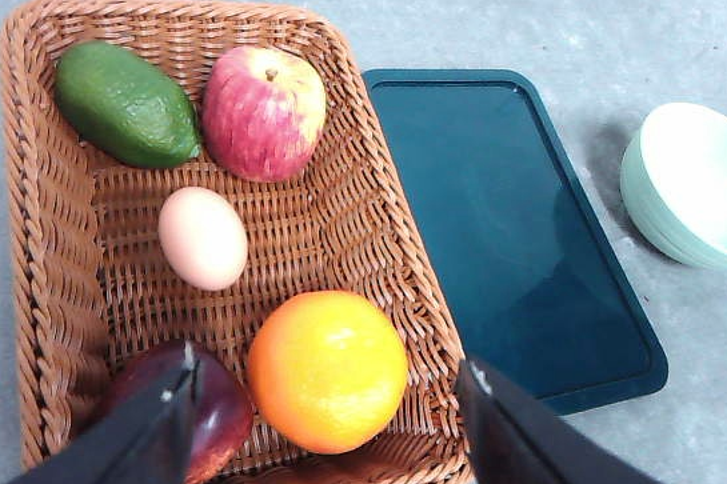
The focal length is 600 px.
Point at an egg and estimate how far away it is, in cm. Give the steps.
Position in the image: (202, 231)
Edge pixels: (202, 188), (202, 288)
Size in pixels = 288 - 188 = 100 px
Real size ~ 5.4 cm
Distance = focal length * real size / size in pixels = 600 * 5.4 / 100 = 32.4 cm
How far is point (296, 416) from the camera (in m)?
0.27
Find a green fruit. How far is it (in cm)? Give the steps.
Position in the image: (115, 98)
Edge pixels: (103, 150), (154, 65)
Size in pixels = sqrt((154 - 103)**2 + (150 - 65)**2) = 99 px
Real size ~ 5.6 cm
Distance = focal length * real size / size in pixels = 600 * 5.6 / 99 = 33.9 cm
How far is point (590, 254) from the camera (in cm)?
44.4
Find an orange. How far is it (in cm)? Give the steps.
Position in the image: (326, 358)
Edge pixels: (266, 320), (390, 419)
Size in pixels = sqrt((390 - 266)**2 + (419 - 320)**2) = 159 px
Real size ~ 7.4 cm
Distance = focal length * real size / size in pixels = 600 * 7.4 / 159 = 27.9 cm
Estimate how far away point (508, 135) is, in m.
0.48
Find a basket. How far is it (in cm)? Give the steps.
Position in the image: (98, 292)
Edge pixels: (14, 281), (426, 257)
Size in pixels = sqrt((426 - 14)**2 + (281 - 257)**2) = 413 px
Real size ~ 19.7 cm
Distance = focal length * real size / size in pixels = 600 * 19.7 / 413 = 28.6 cm
